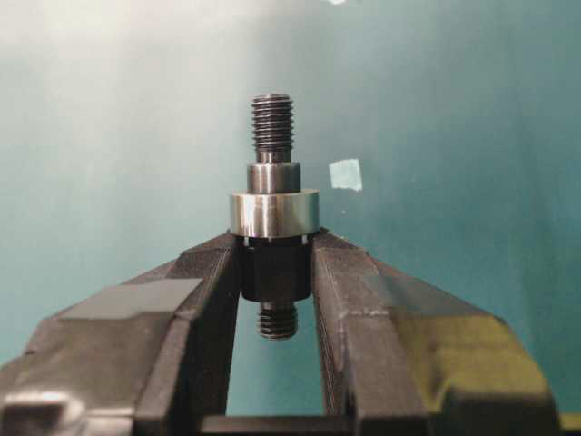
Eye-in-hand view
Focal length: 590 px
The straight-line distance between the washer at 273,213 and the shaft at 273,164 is 1.2 cm.
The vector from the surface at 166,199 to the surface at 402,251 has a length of 8.3 cm.
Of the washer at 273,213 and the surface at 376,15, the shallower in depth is the washer at 273,213.
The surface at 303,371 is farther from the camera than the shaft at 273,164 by 3.7 cm.
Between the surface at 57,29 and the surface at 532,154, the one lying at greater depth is the surface at 57,29.
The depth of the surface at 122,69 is 22.7 cm.
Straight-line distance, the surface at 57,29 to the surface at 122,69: 3.5 cm.
